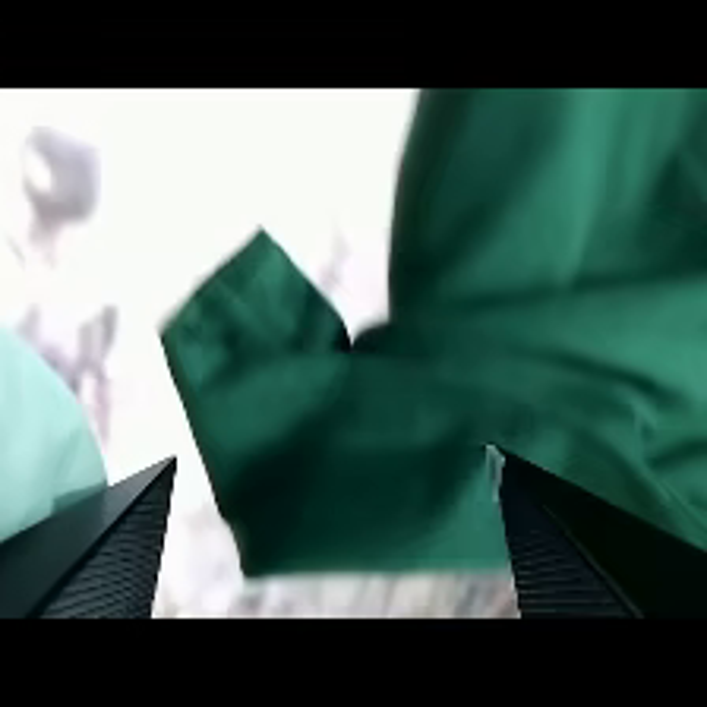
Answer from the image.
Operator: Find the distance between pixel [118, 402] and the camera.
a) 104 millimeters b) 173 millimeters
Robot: b)
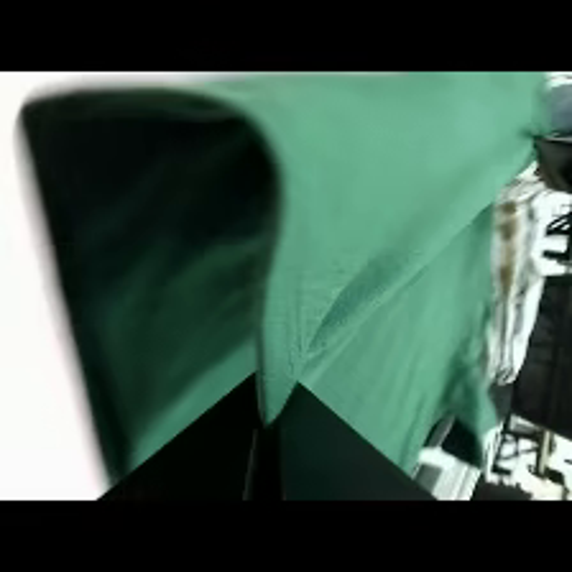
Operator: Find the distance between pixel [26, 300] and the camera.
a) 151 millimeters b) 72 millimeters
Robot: a)
